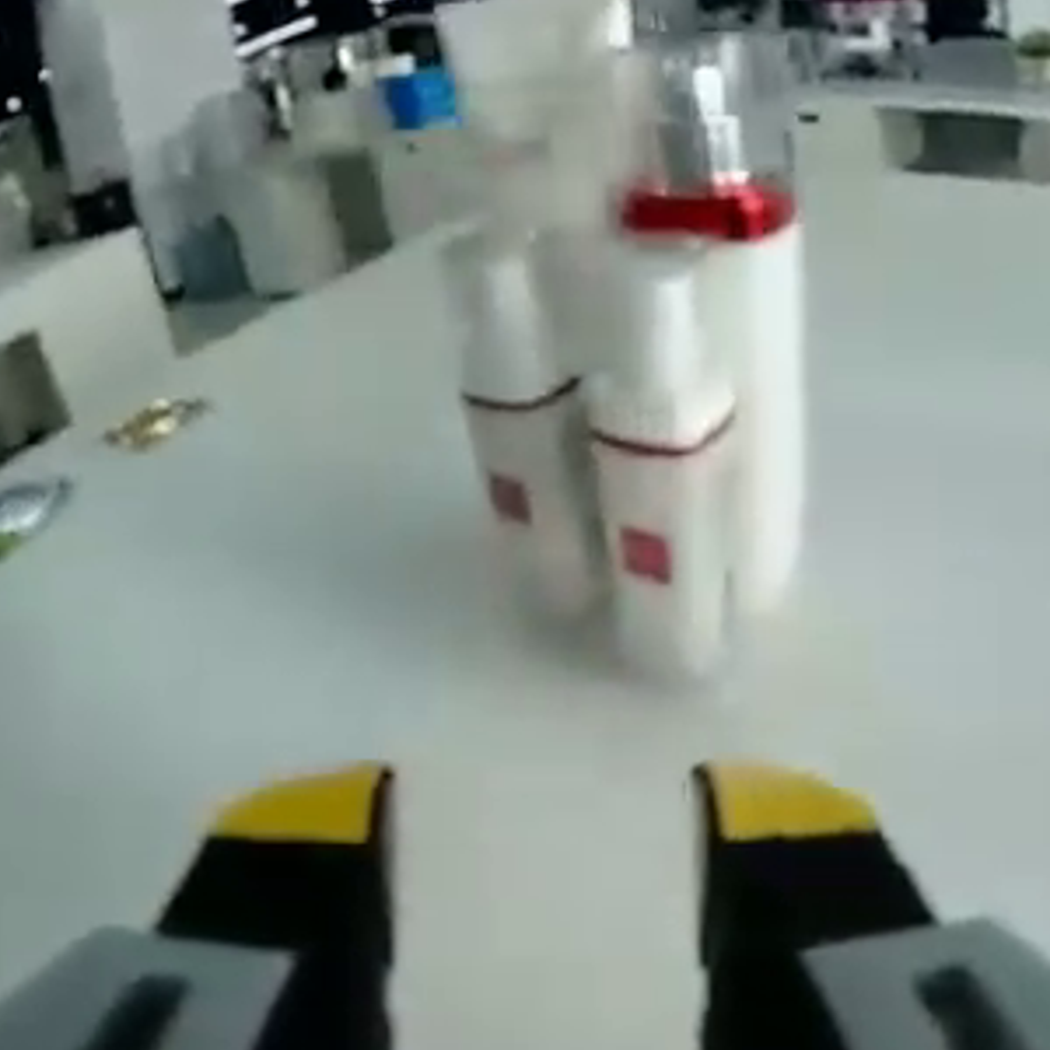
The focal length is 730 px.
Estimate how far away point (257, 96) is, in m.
3.348
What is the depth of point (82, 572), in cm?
29.8
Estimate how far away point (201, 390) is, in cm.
48.5
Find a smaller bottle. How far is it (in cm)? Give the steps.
Position in the image: (659, 400)
Edge pixels: (596, 462), (726, 462)
Span in pixels = 726 - 596 = 130 px
True span ≈ 2.9 cm
Distance from the camera = focal length · true span / span in pixels = 730 · 2.9 / 130 = 16.3 cm
